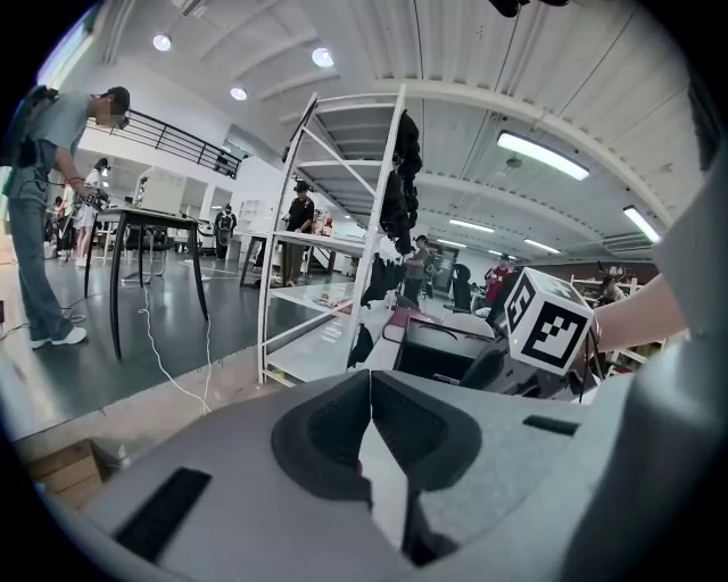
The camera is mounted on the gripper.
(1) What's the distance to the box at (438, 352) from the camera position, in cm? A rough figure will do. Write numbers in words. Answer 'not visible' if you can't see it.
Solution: Twenty-five centimetres
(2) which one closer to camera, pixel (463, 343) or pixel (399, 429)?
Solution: Pixel (399, 429)
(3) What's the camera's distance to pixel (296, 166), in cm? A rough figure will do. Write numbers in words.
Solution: Eighty-four centimetres
